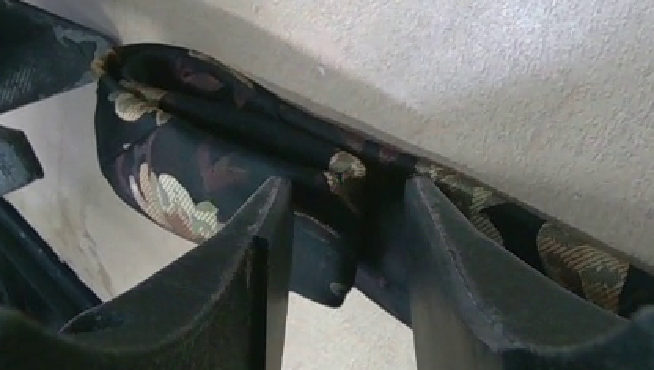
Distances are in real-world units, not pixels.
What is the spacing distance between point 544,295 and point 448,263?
0.015 metres

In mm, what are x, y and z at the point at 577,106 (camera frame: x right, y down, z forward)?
(46, -15, 124)

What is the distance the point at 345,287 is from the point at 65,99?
7.30 inches

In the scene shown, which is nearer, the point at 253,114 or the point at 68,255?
the point at 253,114

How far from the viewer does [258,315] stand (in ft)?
0.322

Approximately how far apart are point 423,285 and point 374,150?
0.050m

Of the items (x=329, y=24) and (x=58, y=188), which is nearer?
(x=329, y=24)

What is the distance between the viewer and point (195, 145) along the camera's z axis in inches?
6.42

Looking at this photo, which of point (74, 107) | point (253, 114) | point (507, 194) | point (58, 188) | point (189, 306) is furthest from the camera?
point (58, 188)

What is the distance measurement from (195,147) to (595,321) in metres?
0.110

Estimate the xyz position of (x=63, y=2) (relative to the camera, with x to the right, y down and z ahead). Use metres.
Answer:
(-0.100, -0.070, 0.259)

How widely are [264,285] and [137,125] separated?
0.085 m

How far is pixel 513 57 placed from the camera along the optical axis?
0.424ft

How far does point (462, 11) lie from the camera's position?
5.26 inches

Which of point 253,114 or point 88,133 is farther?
point 88,133

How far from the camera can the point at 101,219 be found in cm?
31.2

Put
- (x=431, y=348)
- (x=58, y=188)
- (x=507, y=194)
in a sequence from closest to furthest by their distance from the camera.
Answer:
1. (x=431, y=348)
2. (x=507, y=194)
3. (x=58, y=188)

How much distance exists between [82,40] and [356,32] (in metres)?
0.119

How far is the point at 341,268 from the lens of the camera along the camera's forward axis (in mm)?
155

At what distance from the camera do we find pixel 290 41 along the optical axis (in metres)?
0.174

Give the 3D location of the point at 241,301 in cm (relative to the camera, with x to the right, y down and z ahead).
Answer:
(-1.1, 1.5, 8.9)

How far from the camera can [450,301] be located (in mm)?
84

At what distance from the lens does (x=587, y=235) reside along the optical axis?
13.1 centimetres
